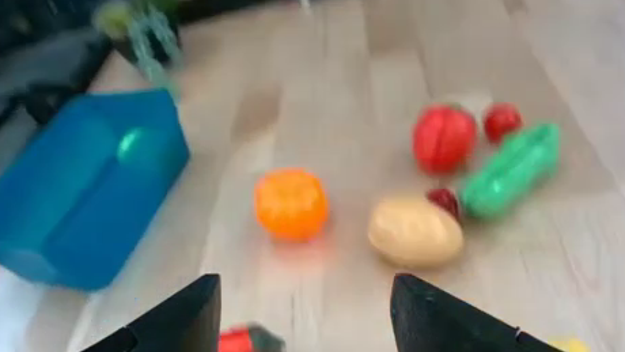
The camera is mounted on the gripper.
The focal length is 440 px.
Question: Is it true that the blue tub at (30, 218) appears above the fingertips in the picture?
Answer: yes

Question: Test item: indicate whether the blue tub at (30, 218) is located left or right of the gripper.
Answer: left

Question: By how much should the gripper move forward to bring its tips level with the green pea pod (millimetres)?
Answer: 174 mm

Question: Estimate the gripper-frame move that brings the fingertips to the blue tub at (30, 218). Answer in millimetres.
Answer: 230 mm left, 79 mm down, 281 mm forward

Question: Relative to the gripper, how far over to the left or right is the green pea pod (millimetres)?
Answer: 149 mm right

